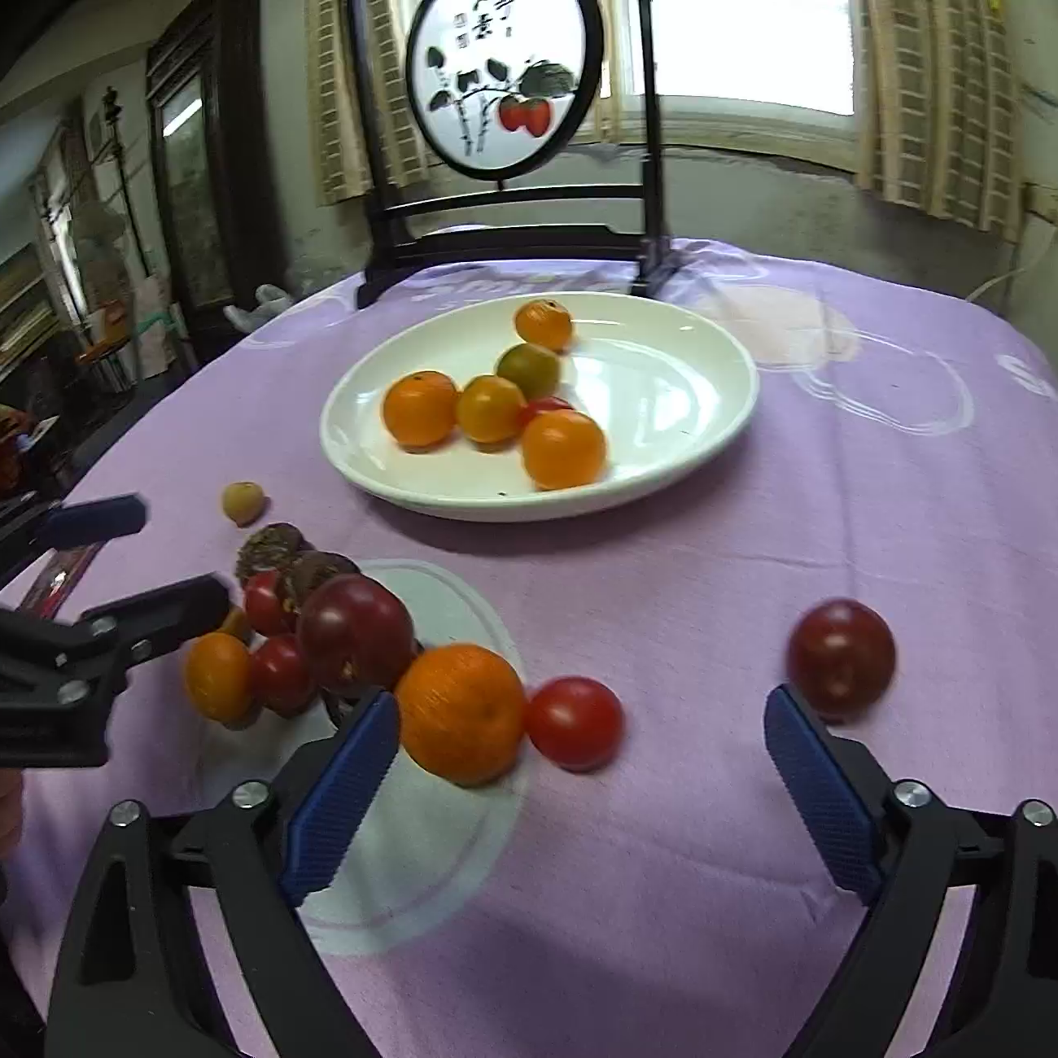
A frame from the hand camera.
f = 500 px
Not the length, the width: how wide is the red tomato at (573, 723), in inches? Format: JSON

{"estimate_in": 1.2}

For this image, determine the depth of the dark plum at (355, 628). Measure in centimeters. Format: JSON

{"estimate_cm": 13.5}

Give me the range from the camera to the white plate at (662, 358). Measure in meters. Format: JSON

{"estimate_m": 0.320}

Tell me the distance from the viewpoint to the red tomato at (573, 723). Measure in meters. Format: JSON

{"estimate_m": 0.143}

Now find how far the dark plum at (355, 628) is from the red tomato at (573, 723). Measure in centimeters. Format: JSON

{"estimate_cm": 7.0}

